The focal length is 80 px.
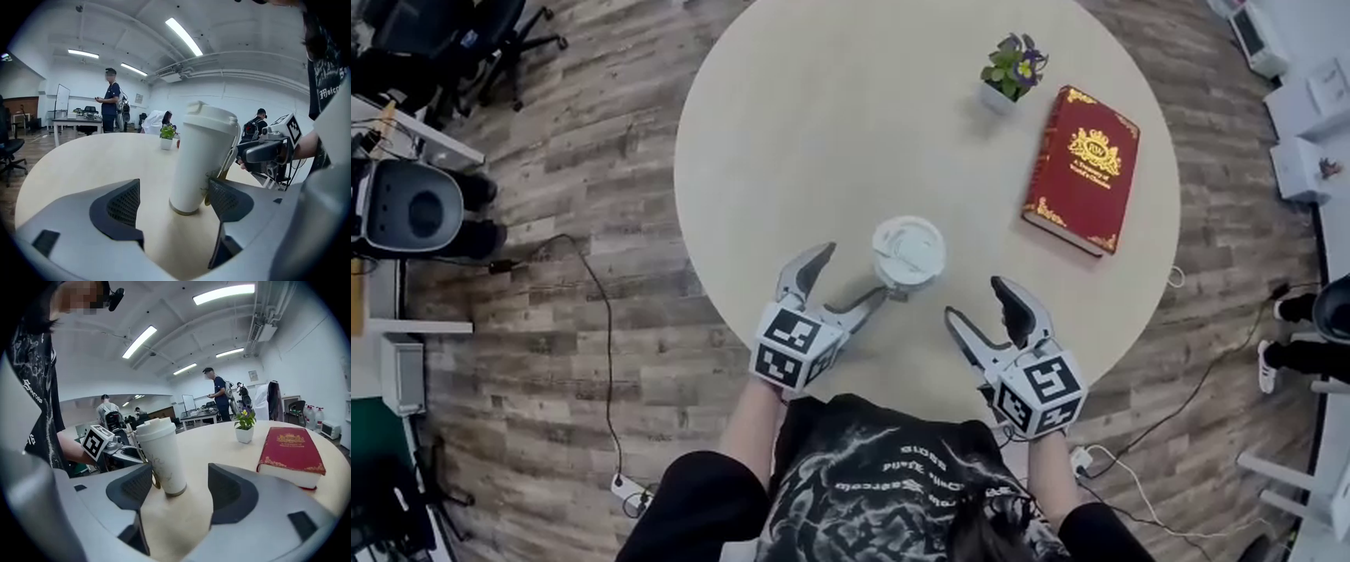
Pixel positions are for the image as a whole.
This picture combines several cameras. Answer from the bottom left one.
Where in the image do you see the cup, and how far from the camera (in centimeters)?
(163,457), 15.6 centimeters

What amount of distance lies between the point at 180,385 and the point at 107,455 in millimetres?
5745

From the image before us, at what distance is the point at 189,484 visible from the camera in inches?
8.41

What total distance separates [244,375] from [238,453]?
5211mm

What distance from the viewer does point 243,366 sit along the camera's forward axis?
317.8 centimetres

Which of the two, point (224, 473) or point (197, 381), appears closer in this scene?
point (224, 473)

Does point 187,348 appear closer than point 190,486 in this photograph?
No

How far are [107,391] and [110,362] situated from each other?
118.5 cm

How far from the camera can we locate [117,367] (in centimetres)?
258.1

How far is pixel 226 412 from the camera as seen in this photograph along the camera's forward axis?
1.628 m

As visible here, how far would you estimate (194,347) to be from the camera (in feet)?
9.284

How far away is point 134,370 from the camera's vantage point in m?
3.285

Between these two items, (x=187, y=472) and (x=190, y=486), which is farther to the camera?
(x=187, y=472)

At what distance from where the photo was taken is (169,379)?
534.9 centimetres

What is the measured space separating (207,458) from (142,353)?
156.63 inches

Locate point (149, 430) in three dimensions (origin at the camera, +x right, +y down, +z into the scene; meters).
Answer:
(-0.051, 0.013, 0.148)

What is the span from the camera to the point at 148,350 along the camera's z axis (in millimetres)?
2471

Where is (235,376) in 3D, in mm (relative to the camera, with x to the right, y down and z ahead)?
(3107, -2512, 3586)
